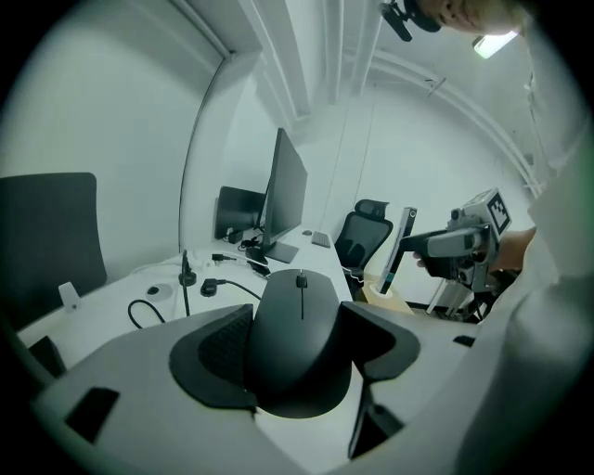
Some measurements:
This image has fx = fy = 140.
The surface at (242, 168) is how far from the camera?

0.67 m.

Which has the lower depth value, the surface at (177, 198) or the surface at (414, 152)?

The surface at (177, 198).

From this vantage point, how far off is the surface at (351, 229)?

1.30 m.

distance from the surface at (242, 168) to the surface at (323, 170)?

1.05 m.

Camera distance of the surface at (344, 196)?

1.49 m.

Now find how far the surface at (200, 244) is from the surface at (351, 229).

1.22 m.

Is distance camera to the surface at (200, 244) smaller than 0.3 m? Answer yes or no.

No.

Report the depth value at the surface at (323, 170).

1.46 m.

